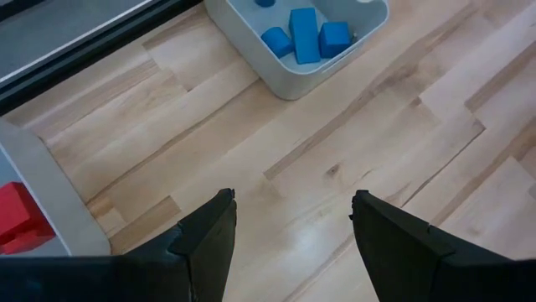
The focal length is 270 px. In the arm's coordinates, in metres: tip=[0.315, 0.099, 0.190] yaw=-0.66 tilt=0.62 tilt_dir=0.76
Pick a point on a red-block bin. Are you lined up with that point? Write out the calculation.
Red-block bin: pixel (27, 231)
Where the gripper would land if it went straight down: (260, 218)
Error right in the image ≈ -0.221 m
Error up in the image ≈ -0.014 m
Image right, in the arm's axes = (cos(yaw), sin(yaw)) = (cos(-0.66), sin(-0.66)) = (0.790, -0.613)
Image up, in the arm's axes = (-sin(yaw), cos(yaw)) = (0.613, 0.790)
Move = error right · image right + error up · image up = -0.221 · (0.790, -0.613) + (-0.014) · (0.613, 0.790) = (-0.183, 0.124) m
Goal = tip + move = (0.315, 0.099) + (-0.183, 0.124) = (0.132, 0.223) m
Distance to move = √((-0.183)² + 0.124²) = 0.221 m
Lined up (within 0.02 m)? 0.221 ≥ 0.02, so no
